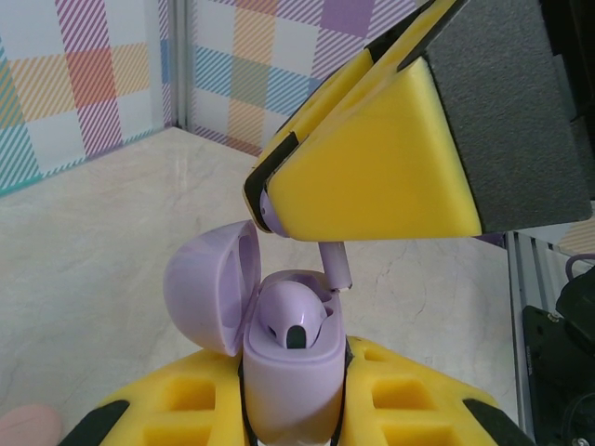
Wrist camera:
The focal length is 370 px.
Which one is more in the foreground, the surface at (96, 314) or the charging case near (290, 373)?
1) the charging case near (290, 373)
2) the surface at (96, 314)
1) the charging case near (290, 373)
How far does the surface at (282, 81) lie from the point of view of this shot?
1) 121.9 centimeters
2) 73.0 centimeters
2) 73.0 centimeters
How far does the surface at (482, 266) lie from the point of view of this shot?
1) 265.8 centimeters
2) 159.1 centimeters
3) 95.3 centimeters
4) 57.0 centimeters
4) 57.0 centimeters
